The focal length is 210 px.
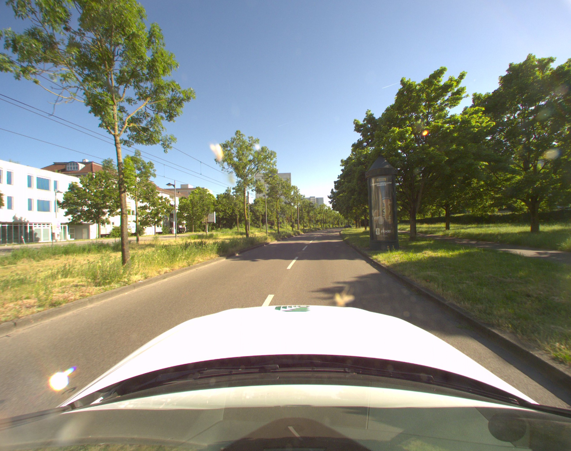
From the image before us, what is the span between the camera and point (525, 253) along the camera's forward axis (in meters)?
8.28

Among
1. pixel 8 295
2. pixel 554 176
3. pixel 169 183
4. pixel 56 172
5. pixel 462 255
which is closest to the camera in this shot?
pixel 8 295

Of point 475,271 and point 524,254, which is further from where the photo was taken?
point 524,254

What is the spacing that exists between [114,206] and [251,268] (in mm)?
32375

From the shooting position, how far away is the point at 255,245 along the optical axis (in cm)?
1502

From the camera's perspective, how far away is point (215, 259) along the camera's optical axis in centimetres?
914

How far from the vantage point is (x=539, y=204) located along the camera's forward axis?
16554 millimetres

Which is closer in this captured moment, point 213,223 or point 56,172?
point 56,172

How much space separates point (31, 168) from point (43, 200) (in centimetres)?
481

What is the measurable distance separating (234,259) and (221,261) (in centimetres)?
72

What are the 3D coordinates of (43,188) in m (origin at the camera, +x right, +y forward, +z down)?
(-37.43, 32.53, -5.32)

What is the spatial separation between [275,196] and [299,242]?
9.89 m

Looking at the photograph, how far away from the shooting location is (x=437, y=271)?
220 inches

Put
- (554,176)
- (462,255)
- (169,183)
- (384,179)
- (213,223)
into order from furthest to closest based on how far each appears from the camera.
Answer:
(213,223) → (169,183) → (554,176) → (384,179) → (462,255)

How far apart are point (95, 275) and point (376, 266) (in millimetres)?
8806

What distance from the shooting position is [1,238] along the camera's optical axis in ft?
91.8

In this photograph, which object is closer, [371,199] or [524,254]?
[524,254]

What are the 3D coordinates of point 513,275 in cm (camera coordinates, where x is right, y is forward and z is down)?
(494, 471, 112)

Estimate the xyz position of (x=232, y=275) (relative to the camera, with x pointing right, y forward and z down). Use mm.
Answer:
(-1847, 6861, 1612)

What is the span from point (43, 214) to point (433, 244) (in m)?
49.7

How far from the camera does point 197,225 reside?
55619 mm

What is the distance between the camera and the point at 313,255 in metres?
10.9

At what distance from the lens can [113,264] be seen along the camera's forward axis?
244 inches
